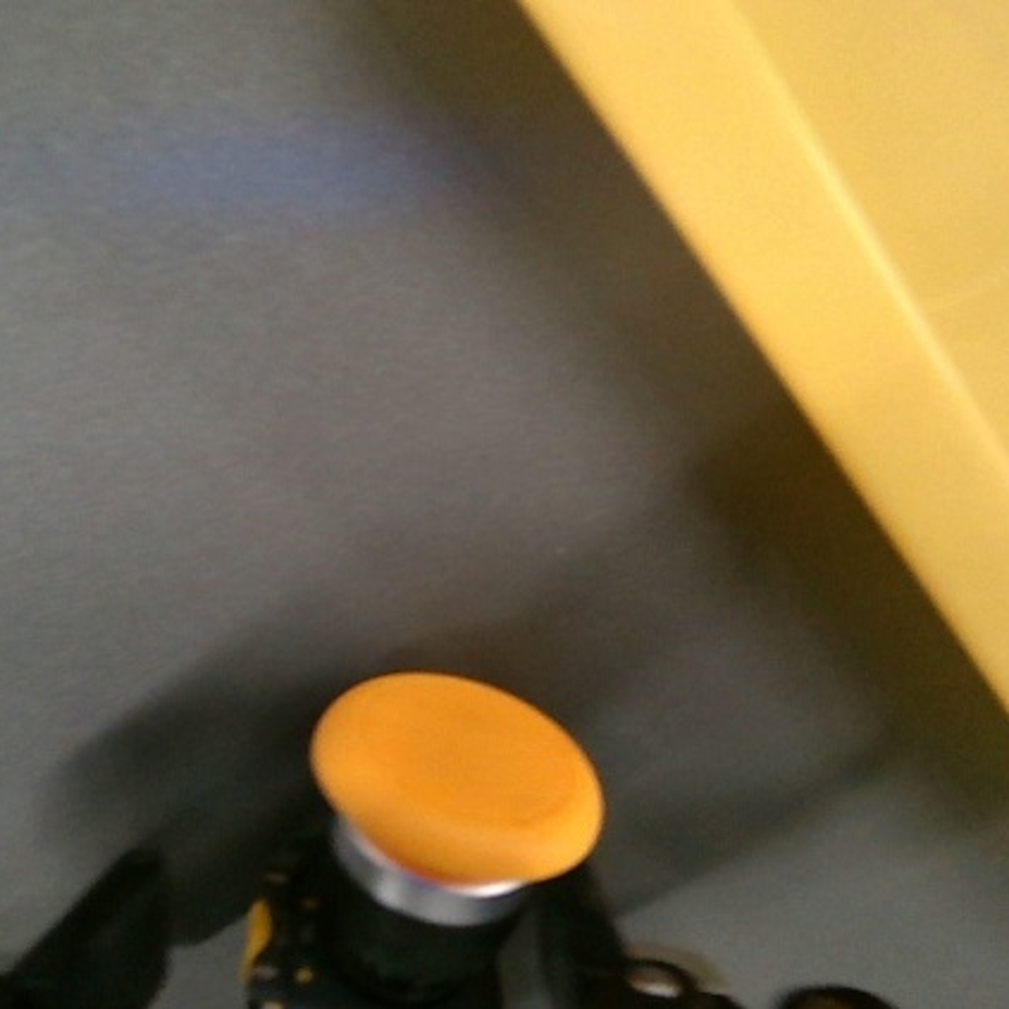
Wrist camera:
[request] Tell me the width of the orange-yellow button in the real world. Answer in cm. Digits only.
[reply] 4
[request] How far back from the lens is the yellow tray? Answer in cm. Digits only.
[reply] 12
